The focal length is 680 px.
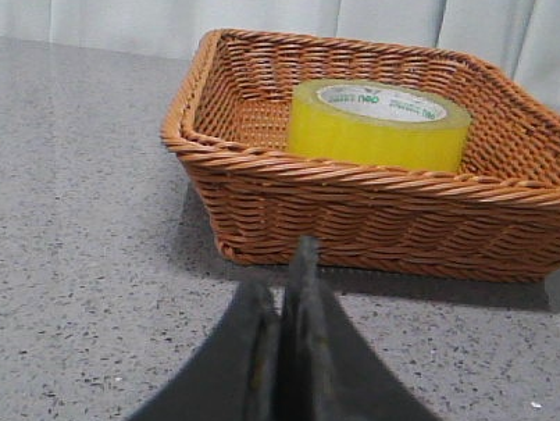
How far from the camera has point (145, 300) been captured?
11.99 inches

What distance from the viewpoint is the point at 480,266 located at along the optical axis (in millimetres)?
343

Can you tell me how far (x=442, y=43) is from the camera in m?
0.755

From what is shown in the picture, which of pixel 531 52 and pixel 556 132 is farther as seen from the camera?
pixel 531 52

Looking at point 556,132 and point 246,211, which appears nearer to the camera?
point 246,211

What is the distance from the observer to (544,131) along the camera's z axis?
429 millimetres

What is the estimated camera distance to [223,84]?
0.520 m

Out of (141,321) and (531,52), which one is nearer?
(141,321)

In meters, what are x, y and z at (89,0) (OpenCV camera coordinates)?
(-0.207, -0.228, 0.736)

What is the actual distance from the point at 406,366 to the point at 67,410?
13.2 cm

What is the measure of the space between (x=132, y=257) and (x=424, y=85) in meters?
0.361

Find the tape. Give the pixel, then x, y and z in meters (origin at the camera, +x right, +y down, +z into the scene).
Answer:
[378,124], at (0.055, -0.048, 0.375)

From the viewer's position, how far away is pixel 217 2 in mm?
739

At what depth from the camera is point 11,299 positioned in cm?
29.4

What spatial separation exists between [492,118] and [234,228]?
259mm

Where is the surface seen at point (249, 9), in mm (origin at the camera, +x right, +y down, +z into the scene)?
(-34, -222, 742)

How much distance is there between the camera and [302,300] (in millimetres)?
108

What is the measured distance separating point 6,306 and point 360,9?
0.560 metres
